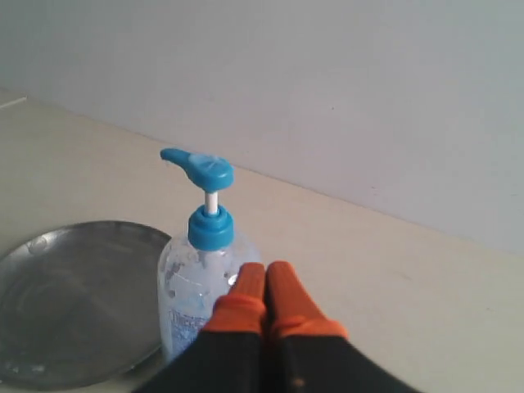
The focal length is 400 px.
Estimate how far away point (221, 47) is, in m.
0.677
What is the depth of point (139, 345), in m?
0.443
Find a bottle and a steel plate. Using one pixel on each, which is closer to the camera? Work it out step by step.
Bottle: pixel (201, 261), depth ≈ 30.3 cm
Steel plate: pixel (79, 311), depth ≈ 47.1 cm
Compare the depths: 30.3 < 47.1
Closer: bottle
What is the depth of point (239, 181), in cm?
74.0
